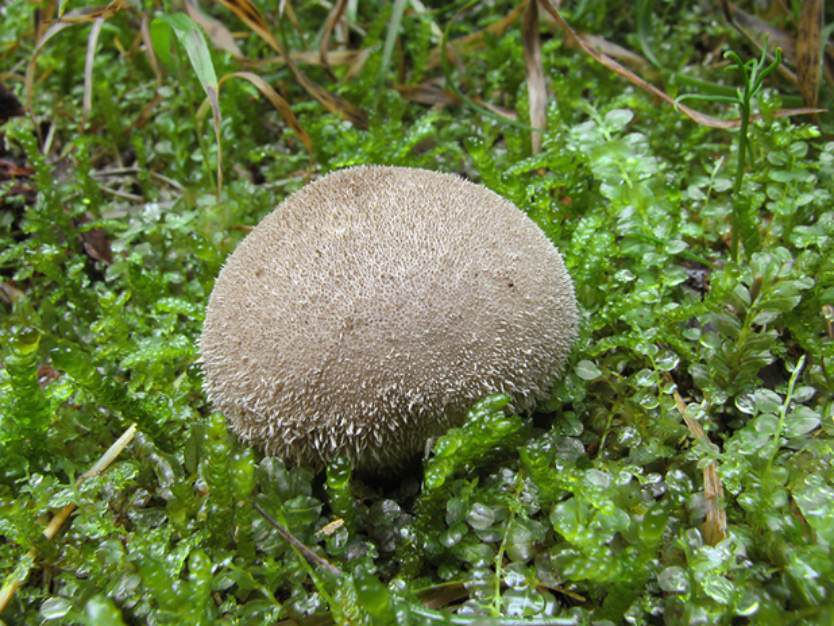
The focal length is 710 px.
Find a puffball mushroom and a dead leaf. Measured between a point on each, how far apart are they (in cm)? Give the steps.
Puffball mushroom: pixel (382, 317), depth ≈ 9.1 cm
Dead leaf: pixel (709, 479), depth ≈ 9.8 cm
Offset in the image plane ≈ 5.0 cm
Depth offset = 9.8 - 9.1 = 0.7 cm
Total distance = √(offset in the image plane² + depth offset²) = √(5.0² + 0.7²) = 5.0 cm
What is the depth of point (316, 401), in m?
0.090
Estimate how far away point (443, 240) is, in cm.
9.7
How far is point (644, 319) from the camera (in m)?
0.111
